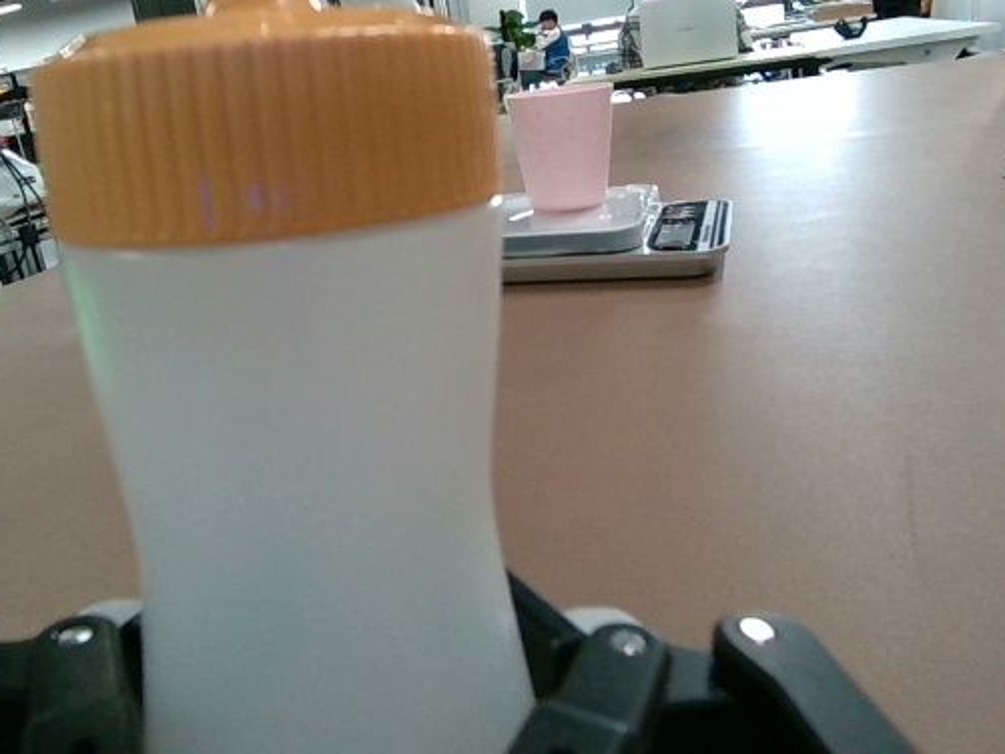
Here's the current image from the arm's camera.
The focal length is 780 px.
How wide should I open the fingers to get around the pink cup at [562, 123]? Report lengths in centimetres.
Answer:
6 cm.
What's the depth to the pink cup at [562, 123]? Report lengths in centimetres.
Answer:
53 cm.
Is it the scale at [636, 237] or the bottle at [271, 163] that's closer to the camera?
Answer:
The bottle.
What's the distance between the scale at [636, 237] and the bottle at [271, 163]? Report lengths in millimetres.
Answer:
454 mm.
